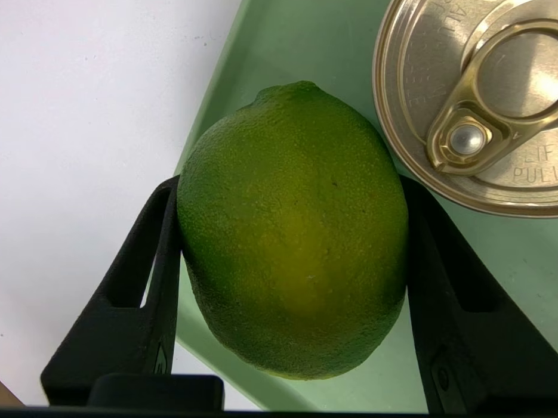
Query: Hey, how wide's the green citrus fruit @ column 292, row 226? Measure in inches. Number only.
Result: 2.3
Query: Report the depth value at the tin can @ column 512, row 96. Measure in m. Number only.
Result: 0.082
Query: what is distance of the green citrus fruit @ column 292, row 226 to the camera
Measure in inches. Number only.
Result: 3.4
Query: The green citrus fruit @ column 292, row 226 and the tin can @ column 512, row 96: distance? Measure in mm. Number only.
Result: 55
